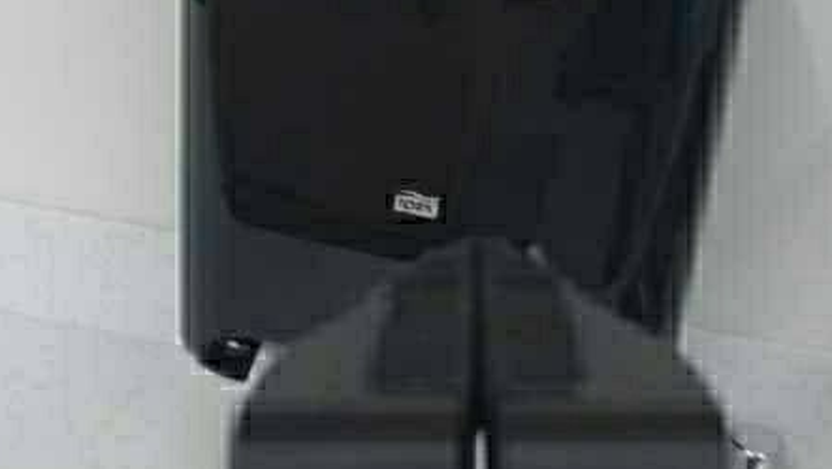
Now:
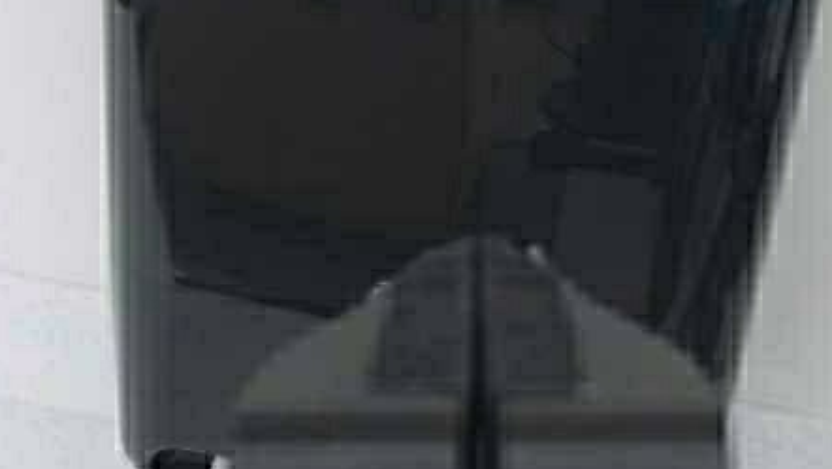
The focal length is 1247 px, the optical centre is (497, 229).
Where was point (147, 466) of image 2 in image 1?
[207, 360]
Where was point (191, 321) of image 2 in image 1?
[245, 227]
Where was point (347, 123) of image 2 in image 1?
[378, 61]
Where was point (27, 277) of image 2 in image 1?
[92, 215]
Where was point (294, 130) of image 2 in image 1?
[335, 67]
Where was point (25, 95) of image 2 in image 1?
[98, 55]
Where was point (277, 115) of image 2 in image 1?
[322, 55]
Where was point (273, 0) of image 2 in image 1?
out of view
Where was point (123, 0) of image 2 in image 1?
out of view
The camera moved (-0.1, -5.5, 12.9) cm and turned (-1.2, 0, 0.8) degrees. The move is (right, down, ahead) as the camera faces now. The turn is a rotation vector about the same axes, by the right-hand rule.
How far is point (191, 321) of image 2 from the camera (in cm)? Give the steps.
In image 1: (245, 227)
Lens distortion: small
Corrected for the turn = (245, 227) rotated by (1.2, 0, -0.8) degrees = (245, 204)
Shift in y = 204 − 321 = -117 px
Pixels from centre = 204 − 229 = -25 px
Depth = (focal length × move down − pixels from centre × move ahead) ÷ shift = (1247 × (-5.5) − (-25) × 12.9) ÷ (-117) = (-6858.5 − (-322.5)) ÷ (-117) = -6536 ÷ (-117) = 55.9 cm
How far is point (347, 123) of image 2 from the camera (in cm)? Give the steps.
In image 1: (378, 61)
Lens distortion: small
Corrected for the turn = (378, 61) rotated by (1.2, 0, -0.8) degrees = (375, 36)
Shift in y = 36 − 123 = -87 px
Pixels from centre = 36 − 229 = -193 px
Depth = (focal length × move down − pixels from centre × move ahead) ÷ shift = (1247 × (-5.5) − (-193) × 12.9) ÷ (-87) = (-6858.5 − (-2489.7)) ÷ (-87) = -4368.8 ÷ (-87) = 50.2 cm
